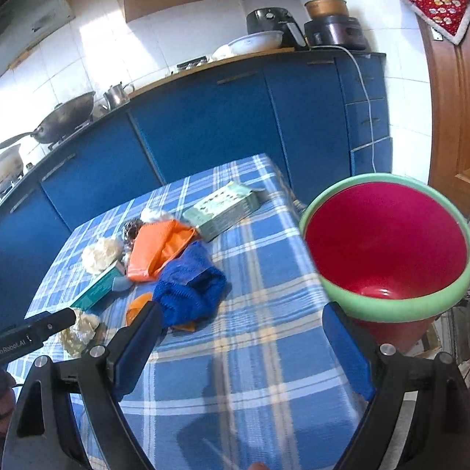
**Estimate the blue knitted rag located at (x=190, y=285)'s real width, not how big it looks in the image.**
~6.5 cm

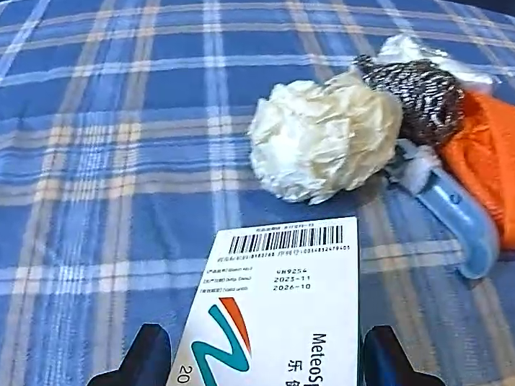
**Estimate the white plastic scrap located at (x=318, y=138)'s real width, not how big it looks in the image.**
~4.4 cm

